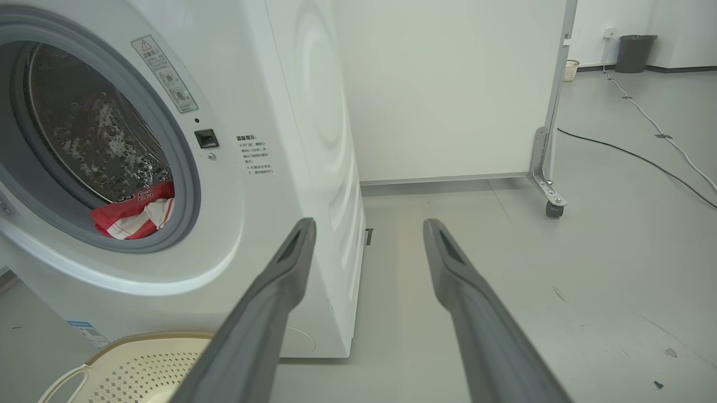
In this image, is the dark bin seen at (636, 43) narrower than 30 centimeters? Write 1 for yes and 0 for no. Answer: 1
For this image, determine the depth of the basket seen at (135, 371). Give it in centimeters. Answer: 52.1 centimeters or so.
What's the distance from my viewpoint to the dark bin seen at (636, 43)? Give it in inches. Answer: Estimated at 81.9 inches.
